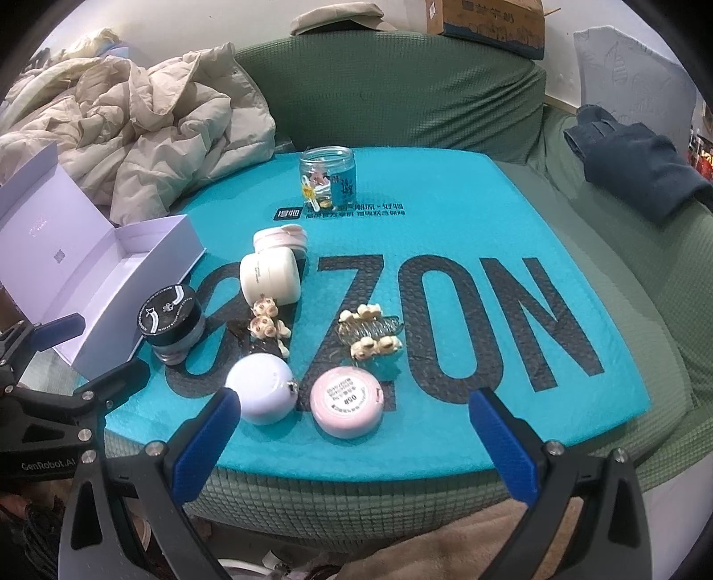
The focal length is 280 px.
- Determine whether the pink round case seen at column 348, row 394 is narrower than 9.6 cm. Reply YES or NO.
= YES
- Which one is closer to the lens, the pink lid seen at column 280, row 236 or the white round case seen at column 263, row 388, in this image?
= white round case
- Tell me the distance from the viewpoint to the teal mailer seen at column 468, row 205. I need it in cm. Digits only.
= 36.7
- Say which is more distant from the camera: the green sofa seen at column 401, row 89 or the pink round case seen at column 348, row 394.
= green sofa
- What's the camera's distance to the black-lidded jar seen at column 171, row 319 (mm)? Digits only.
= 197
